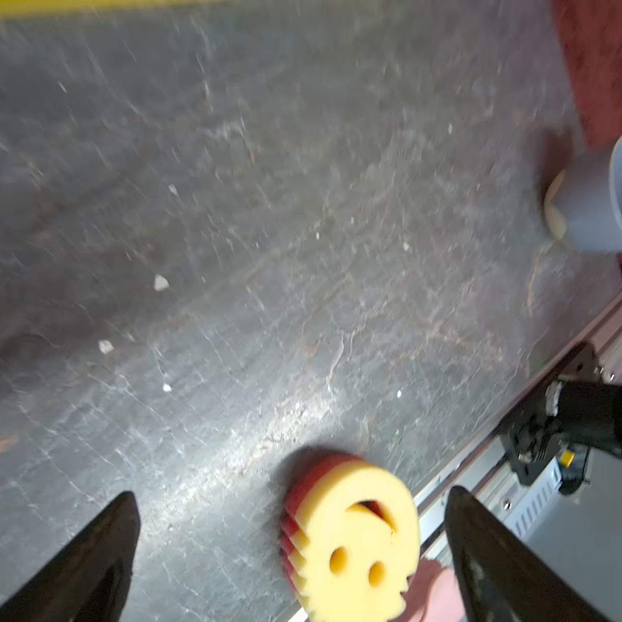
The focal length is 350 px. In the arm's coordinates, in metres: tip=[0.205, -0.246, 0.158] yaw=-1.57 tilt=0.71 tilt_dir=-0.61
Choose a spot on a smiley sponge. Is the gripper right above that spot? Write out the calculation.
Smiley sponge: pixel (349, 523)
Spot straight below the gripper: (186, 414)
Offset right in the image ≈ 0.102 m
Offset up in the image ≈ -0.070 m
Image right, in the arm's axes = (cos(yaw), sin(yaw)) = (cos(-1.57), sin(-1.57)) = (0.001, -1.000)
Image up, in the arm's axes = (-sin(yaw), cos(yaw)) = (1.000, 0.001)
Move = offset right * image right + offset up * image up = 0.102 * (0.001, -1.000) + (-0.070) * (1.000, 0.001) = (-0.070, -0.102) m
Target = tip + move = (0.205, -0.246) + (-0.070, -0.102) = (0.135, -0.348) m
Length of the move = sqrt((-0.070)^2 + (-0.102)^2) = 0.124 m
Lined up (within 0.02 m)? 0.124 >= 0.02, so no
